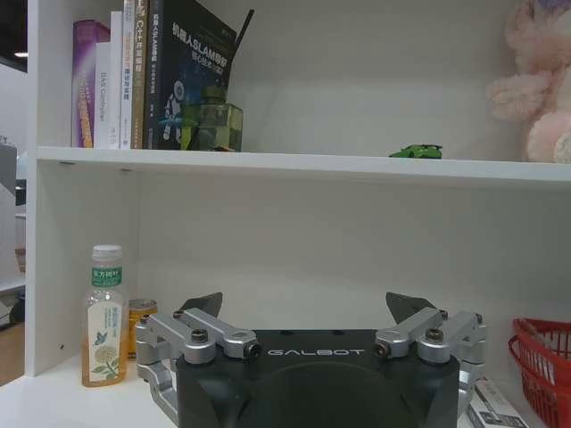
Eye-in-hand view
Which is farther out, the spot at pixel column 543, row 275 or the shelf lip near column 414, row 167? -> The spot at pixel column 543, row 275
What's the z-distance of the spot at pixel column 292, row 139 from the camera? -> 25.9 inches
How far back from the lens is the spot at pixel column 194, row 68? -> 23.0 inches
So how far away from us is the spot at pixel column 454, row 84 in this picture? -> 23.1 inches
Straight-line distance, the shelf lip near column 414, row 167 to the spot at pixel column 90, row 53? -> 20.1 inches
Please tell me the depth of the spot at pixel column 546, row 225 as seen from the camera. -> 22.4 inches
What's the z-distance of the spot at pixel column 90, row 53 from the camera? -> 21.2 inches
